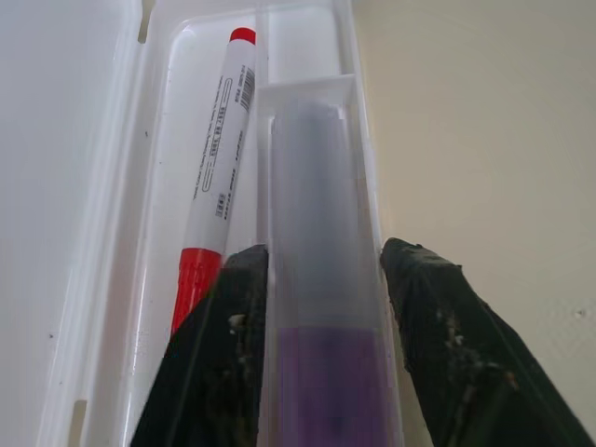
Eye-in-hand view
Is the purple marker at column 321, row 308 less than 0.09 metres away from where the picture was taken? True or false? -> false
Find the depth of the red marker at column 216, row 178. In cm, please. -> 12
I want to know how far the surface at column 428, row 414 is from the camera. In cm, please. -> 7
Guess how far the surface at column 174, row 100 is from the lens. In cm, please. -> 15
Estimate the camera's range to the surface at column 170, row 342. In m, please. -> 0.07
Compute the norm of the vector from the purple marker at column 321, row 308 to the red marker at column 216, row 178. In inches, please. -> 2
